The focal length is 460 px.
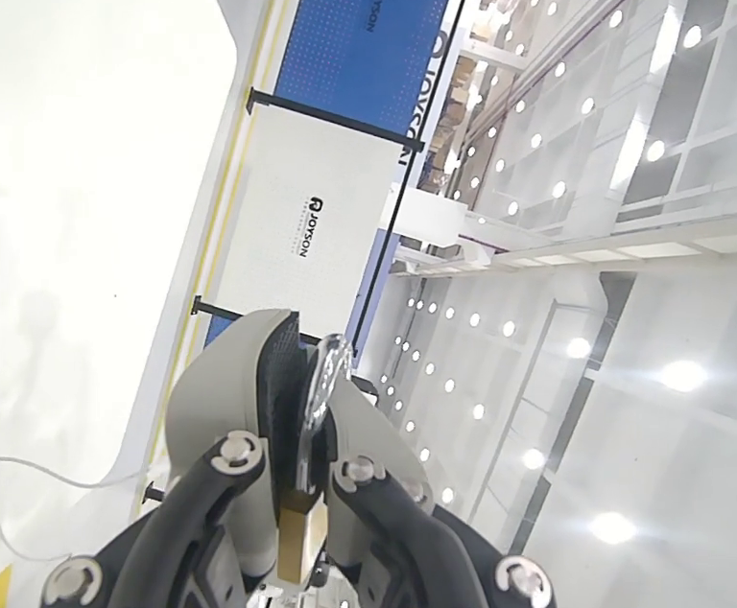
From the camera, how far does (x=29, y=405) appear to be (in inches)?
13.33

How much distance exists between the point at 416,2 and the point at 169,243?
116.16 inches

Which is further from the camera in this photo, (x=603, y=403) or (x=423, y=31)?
(x=603, y=403)

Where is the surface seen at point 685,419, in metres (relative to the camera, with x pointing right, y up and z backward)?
(2.745, -1.003, -4.133)

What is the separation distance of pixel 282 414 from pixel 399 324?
729.4 cm

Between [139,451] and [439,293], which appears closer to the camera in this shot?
[139,451]

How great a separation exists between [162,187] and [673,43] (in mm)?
5849

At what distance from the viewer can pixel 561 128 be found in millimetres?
6067

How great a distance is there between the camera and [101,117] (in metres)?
0.328

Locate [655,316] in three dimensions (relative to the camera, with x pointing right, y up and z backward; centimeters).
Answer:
(274.9, -13.5, -469.2)

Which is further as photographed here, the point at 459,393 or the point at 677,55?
the point at 459,393

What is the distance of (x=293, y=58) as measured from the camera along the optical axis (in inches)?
113.97

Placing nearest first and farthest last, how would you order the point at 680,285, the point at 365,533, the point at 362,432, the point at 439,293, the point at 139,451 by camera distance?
the point at 365,533 < the point at 362,432 < the point at 139,451 < the point at 680,285 < the point at 439,293

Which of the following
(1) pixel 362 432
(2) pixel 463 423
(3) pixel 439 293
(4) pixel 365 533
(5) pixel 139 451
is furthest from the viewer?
(3) pixel 439 293

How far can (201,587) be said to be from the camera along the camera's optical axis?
0.231ft

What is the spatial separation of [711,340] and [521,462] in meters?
2.239

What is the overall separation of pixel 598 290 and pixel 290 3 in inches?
160.91

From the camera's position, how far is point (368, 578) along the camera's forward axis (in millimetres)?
84

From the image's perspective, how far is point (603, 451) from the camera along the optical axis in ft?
15.307

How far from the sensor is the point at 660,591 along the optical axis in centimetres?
383.1

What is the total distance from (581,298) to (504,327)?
1124mm

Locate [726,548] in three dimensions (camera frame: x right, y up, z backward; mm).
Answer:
(2819, -1898, -3575)

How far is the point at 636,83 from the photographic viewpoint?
500.5cm
